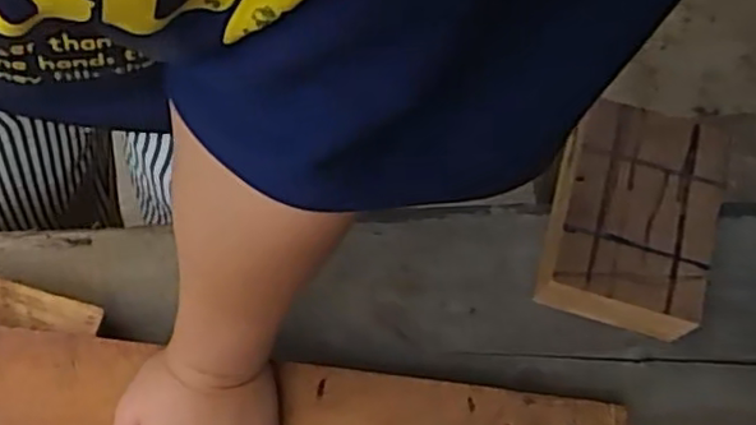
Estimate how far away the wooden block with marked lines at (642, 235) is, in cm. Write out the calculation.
Edge pixels: (657, 113), (613, 326)
True size: about 16.1 cm
Apparent size = sqrt((657 - 613)^2 + (326 - 113)^2) = 217 px
Focal length: about 780 px
Depth = focal length * true size / apparent size = 780 * 16.1 / 217 = 57.9 cm
